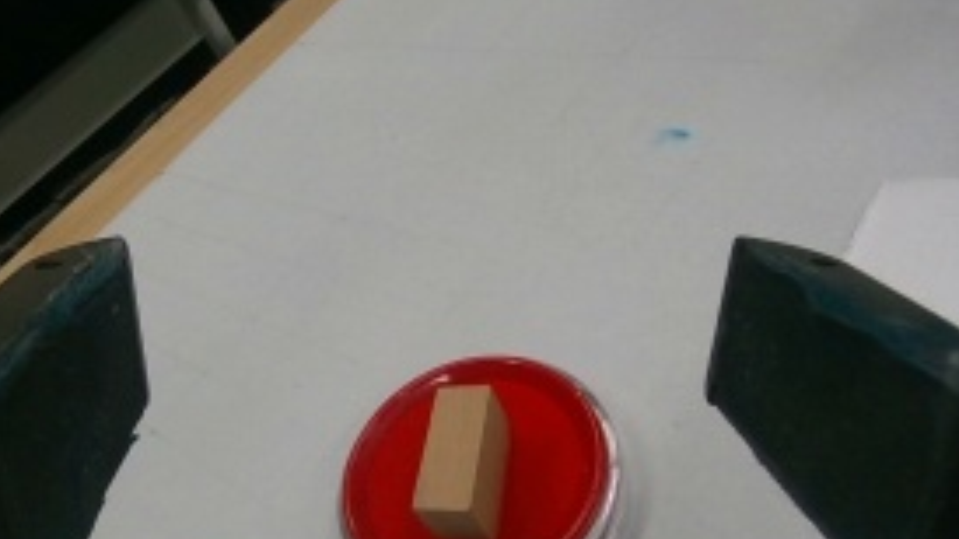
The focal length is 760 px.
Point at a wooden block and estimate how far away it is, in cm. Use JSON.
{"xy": [463, 463], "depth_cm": 18.4}
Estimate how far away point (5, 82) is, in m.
1.599
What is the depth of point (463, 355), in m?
0.256
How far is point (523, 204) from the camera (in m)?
0.293
